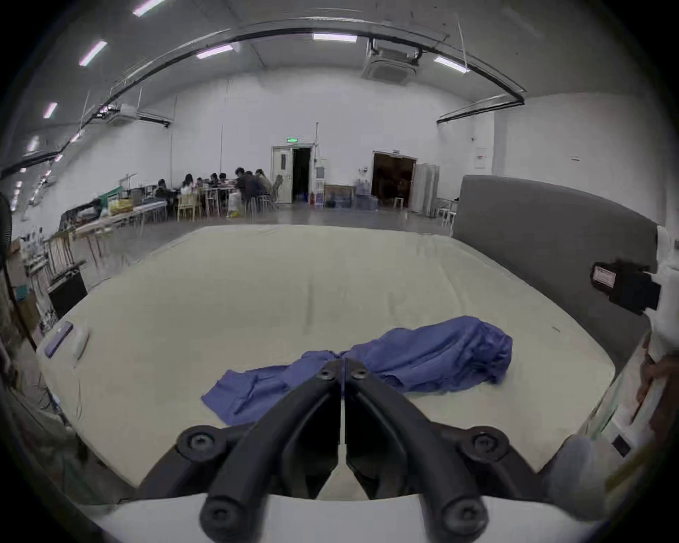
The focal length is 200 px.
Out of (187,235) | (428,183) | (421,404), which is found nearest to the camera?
(421,404)

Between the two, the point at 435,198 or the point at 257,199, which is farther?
the point at 435,198

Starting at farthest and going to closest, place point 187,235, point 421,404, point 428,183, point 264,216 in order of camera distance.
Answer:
point 428,183
point 264,216
point 187,235
point 421,404

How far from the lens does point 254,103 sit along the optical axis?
4.955 m

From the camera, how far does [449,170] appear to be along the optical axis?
21.462ft

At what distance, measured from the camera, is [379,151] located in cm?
620.4

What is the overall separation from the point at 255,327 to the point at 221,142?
8.029 m

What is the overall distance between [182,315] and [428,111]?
28.871 feet

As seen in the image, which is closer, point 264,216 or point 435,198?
point 264,216

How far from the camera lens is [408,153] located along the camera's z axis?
20.532 feet

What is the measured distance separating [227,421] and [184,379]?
128 mm

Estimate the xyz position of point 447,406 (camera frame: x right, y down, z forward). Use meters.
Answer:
(0.182, 0.226, 0.259)

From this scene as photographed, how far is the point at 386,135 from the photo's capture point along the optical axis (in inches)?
233.66

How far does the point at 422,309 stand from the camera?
52.5 centimetres

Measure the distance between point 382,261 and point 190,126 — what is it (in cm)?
893.0

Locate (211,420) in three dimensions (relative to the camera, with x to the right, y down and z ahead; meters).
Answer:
(-0.196, 0.226, 0.211)

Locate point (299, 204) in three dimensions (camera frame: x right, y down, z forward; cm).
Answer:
(-140.3, -237.7, 671.3)

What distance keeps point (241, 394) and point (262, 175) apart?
5941 mm

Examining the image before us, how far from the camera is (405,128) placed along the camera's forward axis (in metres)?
5.834

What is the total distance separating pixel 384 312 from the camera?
50.4 cm

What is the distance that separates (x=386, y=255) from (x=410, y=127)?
7526 millimetres

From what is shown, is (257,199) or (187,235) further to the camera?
(257,199)

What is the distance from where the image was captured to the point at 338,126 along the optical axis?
224.75 inches
